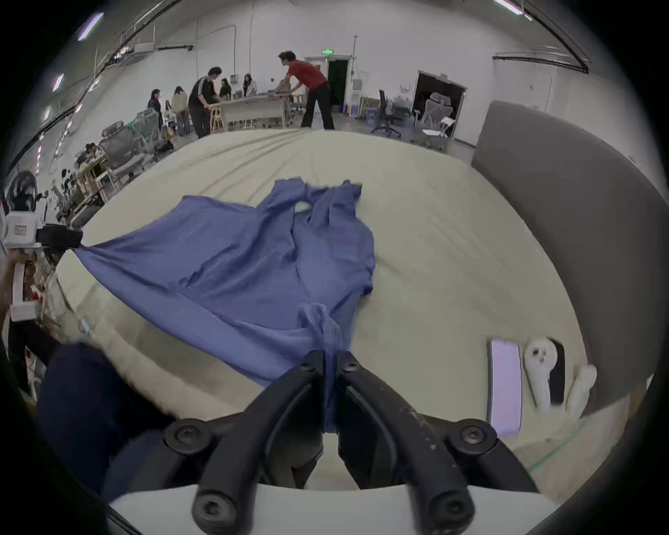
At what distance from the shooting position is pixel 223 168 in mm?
603

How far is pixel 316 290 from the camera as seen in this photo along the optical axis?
10.93 inches

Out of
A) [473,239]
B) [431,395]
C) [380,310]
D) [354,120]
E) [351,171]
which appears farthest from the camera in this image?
[354,120]

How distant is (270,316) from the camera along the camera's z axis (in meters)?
0.262

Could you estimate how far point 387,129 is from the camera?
10.976ft

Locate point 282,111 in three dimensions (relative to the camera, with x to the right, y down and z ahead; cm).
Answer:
(-110.6, -328.5, 321.5)

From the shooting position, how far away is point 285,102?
3.081 m

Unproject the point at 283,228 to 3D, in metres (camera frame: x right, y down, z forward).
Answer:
(-0.096, -0.074, 0.357)

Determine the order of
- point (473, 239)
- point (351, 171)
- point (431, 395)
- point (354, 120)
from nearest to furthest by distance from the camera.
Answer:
point (431, 395), point (473, 239), point (351, 171), point (354, 120)

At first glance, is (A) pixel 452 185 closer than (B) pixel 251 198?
No

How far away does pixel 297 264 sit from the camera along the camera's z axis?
308 millimetres

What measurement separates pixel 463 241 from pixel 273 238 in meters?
0.423

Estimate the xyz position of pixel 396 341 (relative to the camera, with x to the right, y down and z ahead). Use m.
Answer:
(0.085, 0.101, 0.254)

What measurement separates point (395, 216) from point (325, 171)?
0.291 m

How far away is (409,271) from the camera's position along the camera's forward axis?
0.334 meters

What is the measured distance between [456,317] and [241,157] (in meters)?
0.885

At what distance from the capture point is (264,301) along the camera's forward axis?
0.906 feet

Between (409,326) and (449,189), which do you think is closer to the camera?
(409,326)

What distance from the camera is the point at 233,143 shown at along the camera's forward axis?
2.765 feet

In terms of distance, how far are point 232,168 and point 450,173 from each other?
0.923 m

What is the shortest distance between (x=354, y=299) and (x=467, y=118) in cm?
764.2

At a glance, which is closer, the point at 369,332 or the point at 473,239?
the point at 369,332

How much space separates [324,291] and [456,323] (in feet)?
0.716
